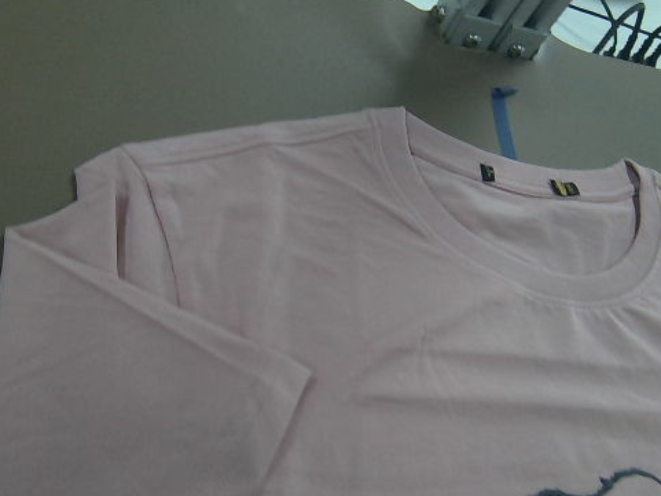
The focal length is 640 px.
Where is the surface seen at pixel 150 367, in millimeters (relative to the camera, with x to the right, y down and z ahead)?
(-70, 46, 248)

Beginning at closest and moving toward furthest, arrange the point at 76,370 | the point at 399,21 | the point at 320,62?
the point at 76,370 < the point at 320,62 < the point at 399,21

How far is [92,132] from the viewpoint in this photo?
29.5 cm

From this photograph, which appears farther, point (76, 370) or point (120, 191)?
point (120, 191)

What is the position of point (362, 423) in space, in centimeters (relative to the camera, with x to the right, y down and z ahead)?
(1.3, 7.4, 26.3)

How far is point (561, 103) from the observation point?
0.42m

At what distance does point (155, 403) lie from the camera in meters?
0.24

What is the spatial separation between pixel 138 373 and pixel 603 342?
0.23 metres

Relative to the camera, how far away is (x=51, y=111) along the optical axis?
0.29m

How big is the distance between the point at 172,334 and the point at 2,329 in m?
0.06

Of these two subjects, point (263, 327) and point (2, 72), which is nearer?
point (263, 327)

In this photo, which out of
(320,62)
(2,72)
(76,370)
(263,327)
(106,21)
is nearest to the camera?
(76,370)

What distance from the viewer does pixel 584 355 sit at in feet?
1.05

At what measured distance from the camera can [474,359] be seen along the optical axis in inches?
11.68

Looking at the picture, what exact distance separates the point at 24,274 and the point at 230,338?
8.3 cm

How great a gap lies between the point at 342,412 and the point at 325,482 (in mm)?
30

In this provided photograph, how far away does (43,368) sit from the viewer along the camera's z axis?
0.774 feet

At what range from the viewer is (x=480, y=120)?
1.256ft

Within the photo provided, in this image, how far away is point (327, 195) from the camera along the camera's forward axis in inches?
12.55

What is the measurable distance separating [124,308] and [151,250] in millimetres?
29

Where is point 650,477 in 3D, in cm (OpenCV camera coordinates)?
(15.3, 11.0, 29.5)

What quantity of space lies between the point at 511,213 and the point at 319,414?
6.48 inches

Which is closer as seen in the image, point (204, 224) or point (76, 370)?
point (76, 370)
